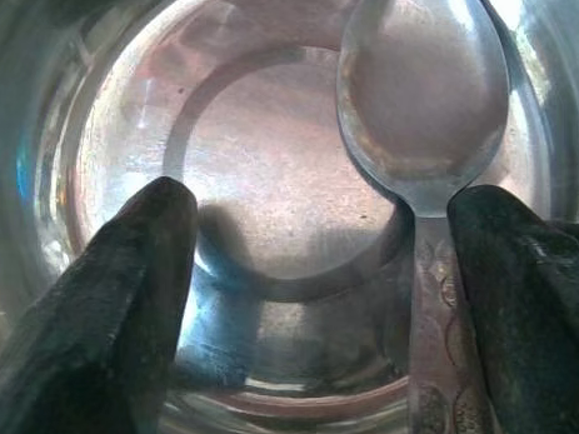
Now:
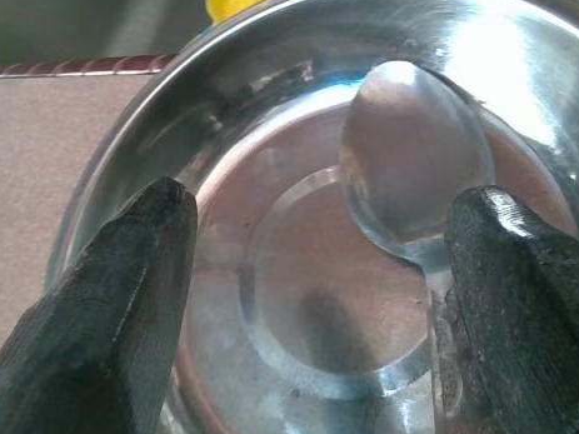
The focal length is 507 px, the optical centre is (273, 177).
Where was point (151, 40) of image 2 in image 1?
out of view
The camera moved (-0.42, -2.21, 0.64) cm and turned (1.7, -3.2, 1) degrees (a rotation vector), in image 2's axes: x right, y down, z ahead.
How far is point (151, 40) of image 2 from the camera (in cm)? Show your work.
Same point in image 1: out of view, so can't triangulate
Estimated depth ≈ 46.6 cm
